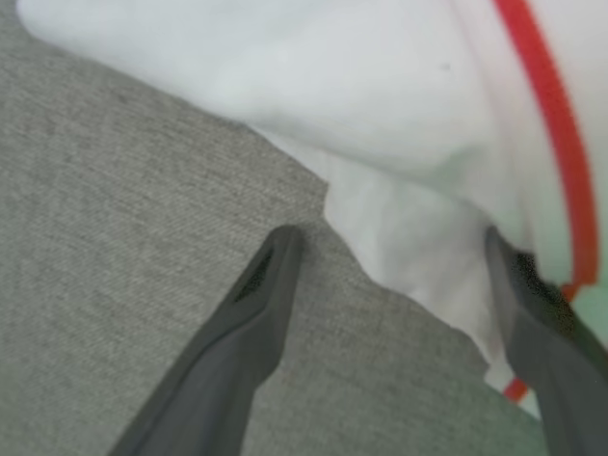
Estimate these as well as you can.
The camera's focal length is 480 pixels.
1. I need to know: is the spot at pixel [56, 206] over 300 mm from the camera? Format: JSON
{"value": false}
2. Nearer to camera: the spot at pixel [461, 361], or the spot at pixel [10, 352]? Format: JSON
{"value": "spot at pixel [461, 361]"}
3. From the camera, how far is the spot at pixel [395, 325], in millimetres? Format: JSON
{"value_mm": 101}
